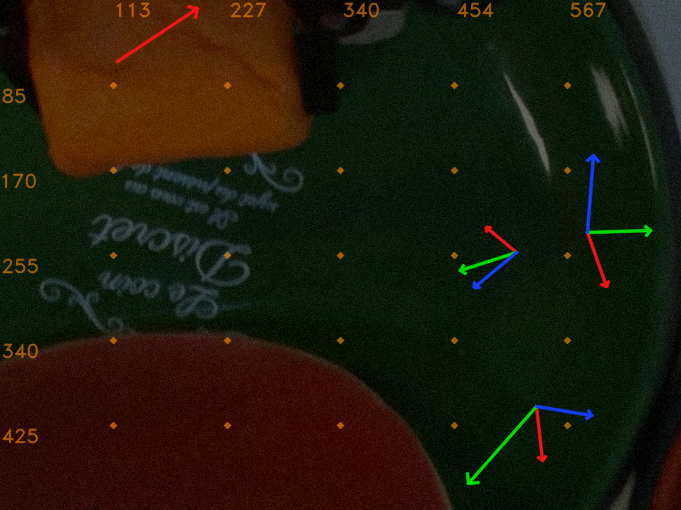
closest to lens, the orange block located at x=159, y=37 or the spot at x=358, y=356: The orange block located at x=159, y=37
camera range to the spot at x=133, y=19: 154 millimetres
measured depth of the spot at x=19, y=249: 244 millimetres
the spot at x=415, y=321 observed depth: 246 millimetres
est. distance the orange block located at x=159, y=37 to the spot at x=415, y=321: 113 millimetres
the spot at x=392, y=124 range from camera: 233 millimetres
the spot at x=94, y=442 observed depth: 217 millimetres
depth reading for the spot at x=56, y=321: 248 millimetres
